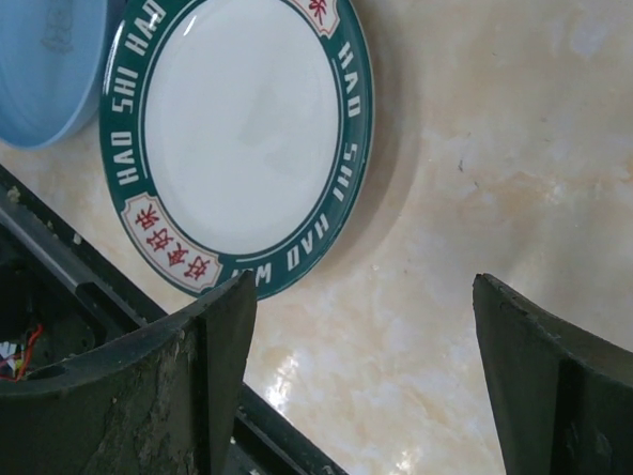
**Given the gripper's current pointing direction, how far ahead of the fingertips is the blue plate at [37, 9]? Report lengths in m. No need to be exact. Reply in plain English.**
Projected onto the approach axis, the distance from the fingertips to the blue plate at [37, 9] comes to 0.27m.

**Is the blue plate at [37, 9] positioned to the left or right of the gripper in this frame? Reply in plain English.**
Compared with the jaws, the blue plate at [37, 9] is off to the left.

